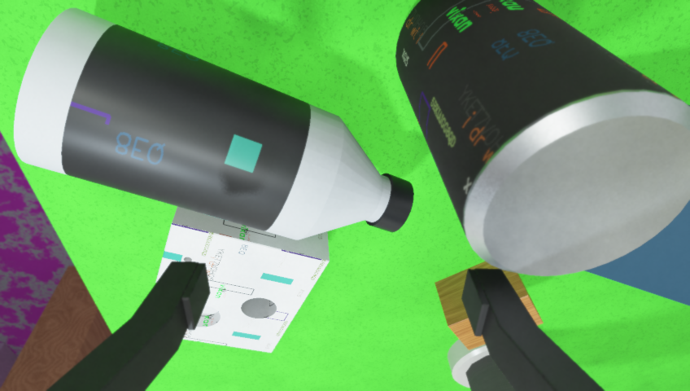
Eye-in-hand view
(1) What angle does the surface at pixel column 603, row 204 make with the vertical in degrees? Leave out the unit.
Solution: 90
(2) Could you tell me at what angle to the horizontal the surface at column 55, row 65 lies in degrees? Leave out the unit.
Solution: 48
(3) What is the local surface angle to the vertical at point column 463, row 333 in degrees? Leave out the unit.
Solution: 90
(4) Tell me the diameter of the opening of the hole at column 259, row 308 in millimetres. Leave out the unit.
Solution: 22
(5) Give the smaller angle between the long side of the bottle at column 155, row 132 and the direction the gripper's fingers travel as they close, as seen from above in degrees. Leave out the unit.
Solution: 25
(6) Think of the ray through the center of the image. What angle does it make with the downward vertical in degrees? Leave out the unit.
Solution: 41
